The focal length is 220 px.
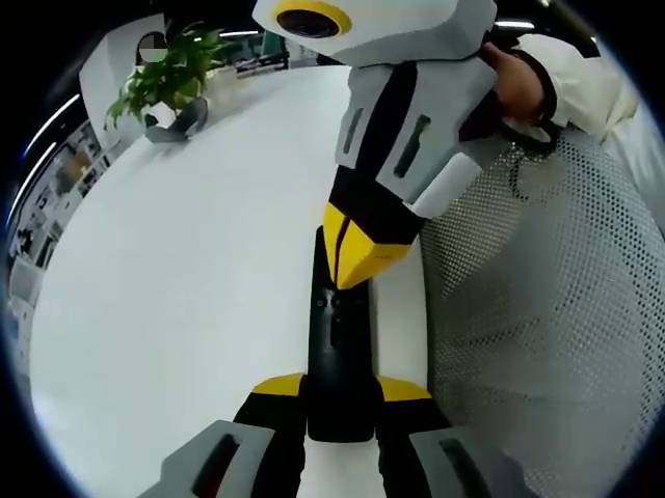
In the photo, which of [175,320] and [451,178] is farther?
[175,320]

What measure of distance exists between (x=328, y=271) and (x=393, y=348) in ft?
0.22

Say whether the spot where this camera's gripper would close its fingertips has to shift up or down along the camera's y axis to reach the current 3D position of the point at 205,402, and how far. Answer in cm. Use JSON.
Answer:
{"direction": "down", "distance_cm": 4.6}

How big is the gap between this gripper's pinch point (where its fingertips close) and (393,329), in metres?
0.04

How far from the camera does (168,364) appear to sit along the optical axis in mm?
121

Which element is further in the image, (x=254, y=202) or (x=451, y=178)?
(x=254, y=202)

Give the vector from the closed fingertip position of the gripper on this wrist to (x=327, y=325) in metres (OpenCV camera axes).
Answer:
(-0.007, -0.013, 0.007)

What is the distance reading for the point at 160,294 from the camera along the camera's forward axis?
153mm

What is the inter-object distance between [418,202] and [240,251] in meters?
0.15

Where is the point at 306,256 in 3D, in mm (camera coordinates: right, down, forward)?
(-30, -6, 173)

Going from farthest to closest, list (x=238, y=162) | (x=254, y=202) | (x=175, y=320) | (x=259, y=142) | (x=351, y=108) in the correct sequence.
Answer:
(x=259, y=142) > (x=238, y=162) > (x=254, y=202) > (x=175, y=320) > (x=351, y=108)

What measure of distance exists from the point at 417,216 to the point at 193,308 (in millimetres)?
174

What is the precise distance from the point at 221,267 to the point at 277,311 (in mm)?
69

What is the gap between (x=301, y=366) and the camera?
0.13 meters

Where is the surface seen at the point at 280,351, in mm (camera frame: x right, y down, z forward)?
(-42, 57, 133)

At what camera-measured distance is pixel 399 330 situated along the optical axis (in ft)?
0.46

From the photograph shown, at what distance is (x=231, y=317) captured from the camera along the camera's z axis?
0.476 feet

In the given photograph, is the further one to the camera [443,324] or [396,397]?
[443,324]

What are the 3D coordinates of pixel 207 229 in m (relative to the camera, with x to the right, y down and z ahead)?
(-0.139, -0.036, 0.192)

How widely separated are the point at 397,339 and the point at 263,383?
3.48 inches

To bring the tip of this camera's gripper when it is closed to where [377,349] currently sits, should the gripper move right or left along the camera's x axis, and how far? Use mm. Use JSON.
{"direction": "right", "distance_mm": 25}

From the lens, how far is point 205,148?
0.30 m

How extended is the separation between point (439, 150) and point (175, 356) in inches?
8.23

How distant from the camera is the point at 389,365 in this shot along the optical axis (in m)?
0.13

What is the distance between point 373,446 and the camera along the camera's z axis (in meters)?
0.10

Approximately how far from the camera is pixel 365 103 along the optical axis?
8.8cm

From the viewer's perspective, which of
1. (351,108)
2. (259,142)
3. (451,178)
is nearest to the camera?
(451,178)
